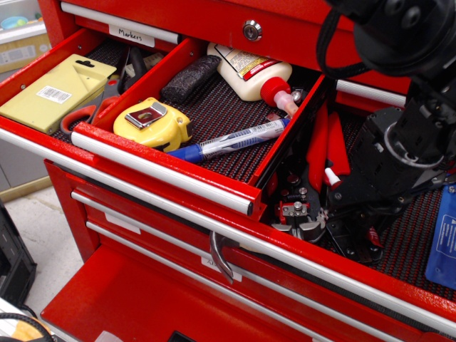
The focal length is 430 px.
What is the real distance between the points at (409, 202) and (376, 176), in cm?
4.5
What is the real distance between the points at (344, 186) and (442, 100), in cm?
8.8
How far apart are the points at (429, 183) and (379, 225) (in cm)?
5.3
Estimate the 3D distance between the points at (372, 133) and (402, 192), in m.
0.051
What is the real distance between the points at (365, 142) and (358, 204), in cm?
4.8
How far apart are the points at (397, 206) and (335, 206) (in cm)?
5.9
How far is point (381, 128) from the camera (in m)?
0.296
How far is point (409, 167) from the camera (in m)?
0.281
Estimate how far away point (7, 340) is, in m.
0.254
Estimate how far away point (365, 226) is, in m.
0.340
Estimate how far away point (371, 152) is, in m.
0.313
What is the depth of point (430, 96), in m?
0.265
